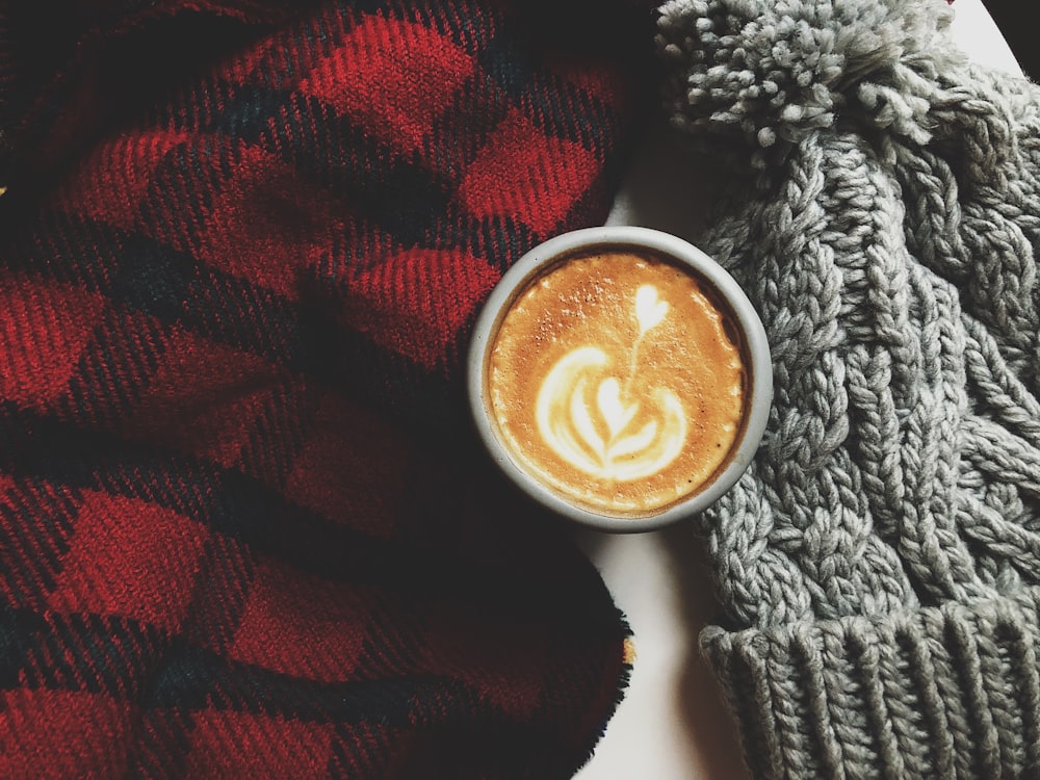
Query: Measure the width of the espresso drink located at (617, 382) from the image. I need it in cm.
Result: 8 centimetres.
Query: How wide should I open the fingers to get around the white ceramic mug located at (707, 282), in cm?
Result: 9 centimetres.
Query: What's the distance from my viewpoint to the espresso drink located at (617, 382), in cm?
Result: 39 centimetres.
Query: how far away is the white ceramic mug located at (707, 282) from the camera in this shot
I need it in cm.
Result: 39 centimetres.
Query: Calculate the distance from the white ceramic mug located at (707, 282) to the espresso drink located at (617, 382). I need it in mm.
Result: 40 millimetres.
